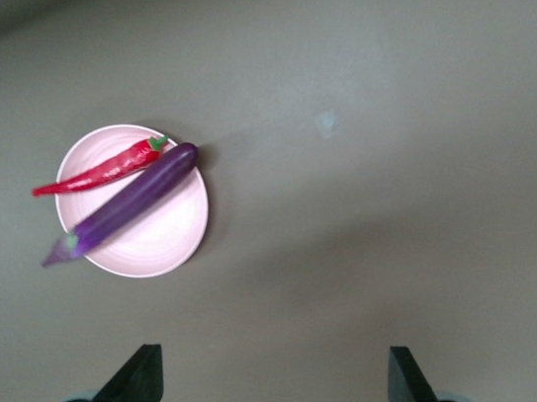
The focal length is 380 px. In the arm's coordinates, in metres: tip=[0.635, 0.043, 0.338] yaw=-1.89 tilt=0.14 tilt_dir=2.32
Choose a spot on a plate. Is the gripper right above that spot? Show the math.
Plate: at (160, 239)
Spot straight below the gripper: (312, 199)
Offset right in the picture ≈ -0.204 m
Offset up in the picture ≈ -0.051 m
Picture right, in the arm's axes = (cos(yaw), sin(yaw)) = (cos(-1.89), sin(-1.89)) = (-0.314, -0.949)
Picture up, in the arm's axes = (-sin(yaw), cos(yaw)) = (0.949, -0.314)
Move = offset right × picture right + offset up × picture up = -0.204 × (-0.314, -0.949) + (-0.051) × (0.949, -0.314) = (0.016, 0.210) m
Goal = tip + move = (0.635, 0.043) + (0.016, 0.210) = (0.651, 0.253) m
Distance to move = √(0.016² + 0.210²) = 0.211 m
Lined up (within 0.02 m)? 0.211 ≥ 0.02, so no
